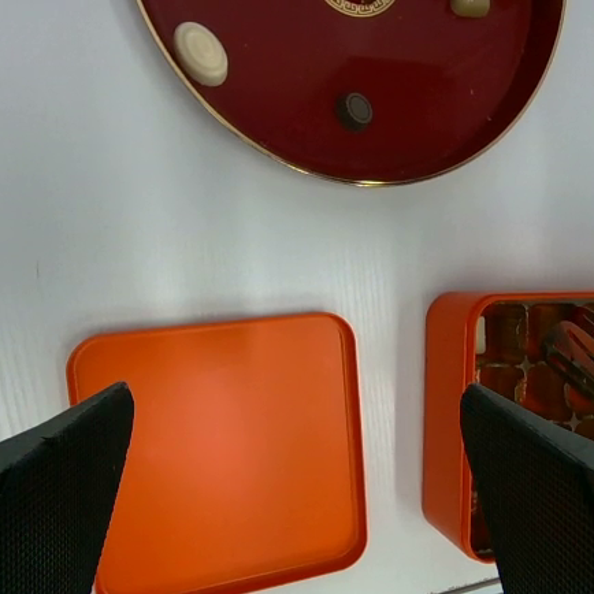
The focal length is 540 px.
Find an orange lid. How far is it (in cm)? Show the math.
Position in the image: (241, 500)
Edge pixels: (206, 324), (238, 593)
Size in pixels = sqrt((238 - 206)^2 + (593 - 324)^2) = 271 px
Physical size ≈ 18.7 cm
Distance = focal length * physical size / size in pixels = 540 * 18.7 / 271 = 37.3 cm
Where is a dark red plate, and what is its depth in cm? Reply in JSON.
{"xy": [448, 81], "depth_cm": 37.8}
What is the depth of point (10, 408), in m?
0.32
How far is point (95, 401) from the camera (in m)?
0.13
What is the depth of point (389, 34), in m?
0.36
